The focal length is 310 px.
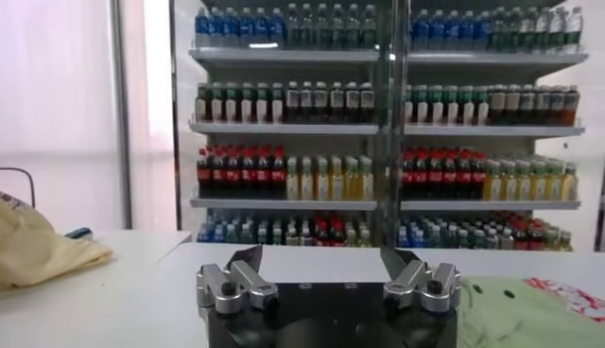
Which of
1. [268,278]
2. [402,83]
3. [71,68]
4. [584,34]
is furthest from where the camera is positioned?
[71,68]

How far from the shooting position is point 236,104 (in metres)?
1.510

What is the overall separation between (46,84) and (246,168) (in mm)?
1650

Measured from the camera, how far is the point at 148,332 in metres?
0.389

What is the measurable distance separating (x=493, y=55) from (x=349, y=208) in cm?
100.2

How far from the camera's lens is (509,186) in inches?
59.34

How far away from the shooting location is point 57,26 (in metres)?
2.025

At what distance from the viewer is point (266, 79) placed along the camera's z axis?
1.754m

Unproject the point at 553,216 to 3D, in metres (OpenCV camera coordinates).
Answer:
(1.462, 0.216, 1.800)

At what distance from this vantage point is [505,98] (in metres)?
1.501

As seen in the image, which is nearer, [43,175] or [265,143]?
[265,143]

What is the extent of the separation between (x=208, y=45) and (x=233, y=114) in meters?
0.361

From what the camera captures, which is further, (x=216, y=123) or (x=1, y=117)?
(x=1, y=117)

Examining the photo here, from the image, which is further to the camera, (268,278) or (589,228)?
(589,228)

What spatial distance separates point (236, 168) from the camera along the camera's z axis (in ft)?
4.948

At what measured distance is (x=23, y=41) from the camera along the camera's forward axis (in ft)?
6.679

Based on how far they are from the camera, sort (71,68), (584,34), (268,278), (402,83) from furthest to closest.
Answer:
(71,68) → (584,34) → (402,83) → (268,278)

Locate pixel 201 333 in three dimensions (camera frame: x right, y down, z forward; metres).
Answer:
(-0.126, 0.193, 0.388)

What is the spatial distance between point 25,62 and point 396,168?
245.6 cm

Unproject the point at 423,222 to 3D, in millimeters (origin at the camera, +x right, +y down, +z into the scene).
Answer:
(639, 230, 1639)

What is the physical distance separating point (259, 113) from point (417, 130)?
75.8 cm

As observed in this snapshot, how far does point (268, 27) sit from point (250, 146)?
0.623 meters

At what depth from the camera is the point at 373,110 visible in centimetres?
152.6
